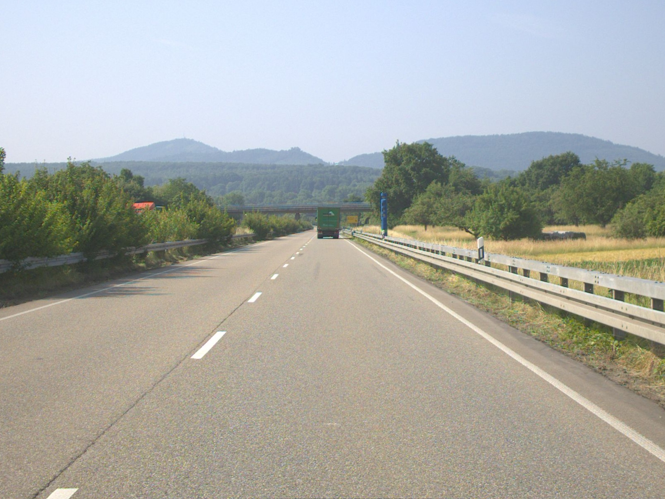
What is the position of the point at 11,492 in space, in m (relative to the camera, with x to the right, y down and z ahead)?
(-1.84, 1.38, 8.21)

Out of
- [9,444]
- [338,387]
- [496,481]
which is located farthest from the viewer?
[338,387]

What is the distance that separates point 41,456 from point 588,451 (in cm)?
372

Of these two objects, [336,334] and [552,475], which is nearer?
[552,475]

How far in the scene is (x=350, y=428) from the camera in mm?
10883

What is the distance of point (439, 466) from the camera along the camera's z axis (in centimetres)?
932

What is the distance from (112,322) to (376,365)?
292 inches

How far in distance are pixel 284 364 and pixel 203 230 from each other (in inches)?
2172

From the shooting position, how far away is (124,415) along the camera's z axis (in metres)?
11.4

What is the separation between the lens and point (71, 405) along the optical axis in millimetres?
12091

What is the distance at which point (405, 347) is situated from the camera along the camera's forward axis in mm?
18309

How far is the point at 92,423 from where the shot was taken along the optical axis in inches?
432

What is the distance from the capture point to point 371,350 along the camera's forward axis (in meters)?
17.9

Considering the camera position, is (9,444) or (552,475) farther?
(9,444)

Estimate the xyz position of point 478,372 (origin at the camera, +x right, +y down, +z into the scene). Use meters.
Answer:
(1.57, 1.31, 15.28)

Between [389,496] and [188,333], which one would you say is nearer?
[389,496]

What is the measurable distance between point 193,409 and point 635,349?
6.78 m

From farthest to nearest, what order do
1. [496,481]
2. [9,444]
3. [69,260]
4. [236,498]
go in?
[69,260]
[9,444]
[496,481]
[236,498]

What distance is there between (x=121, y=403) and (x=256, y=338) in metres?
7.19

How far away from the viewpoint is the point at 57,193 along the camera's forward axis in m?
34.9

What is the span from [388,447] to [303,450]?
2.01ft

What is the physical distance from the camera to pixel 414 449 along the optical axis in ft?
32.5

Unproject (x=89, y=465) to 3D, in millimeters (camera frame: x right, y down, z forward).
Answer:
(-1562, 1377, 9186)
